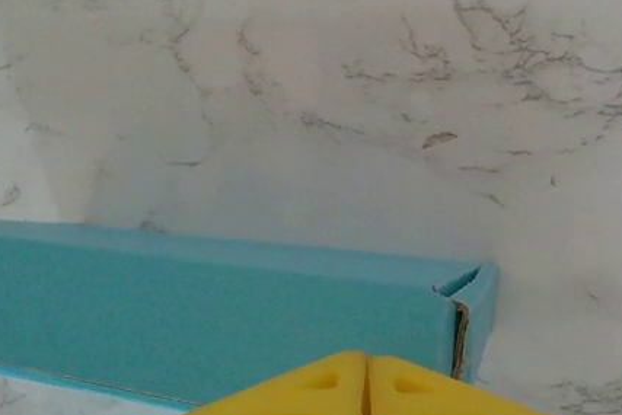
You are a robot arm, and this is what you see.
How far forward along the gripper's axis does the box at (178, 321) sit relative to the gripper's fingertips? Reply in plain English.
In the gripper's forward direction, the gap from the tips to the box measures 1.9 cm.
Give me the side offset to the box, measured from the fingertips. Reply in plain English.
The off-center distance of the box from the gripper centerline is 3.7 cm to the left.
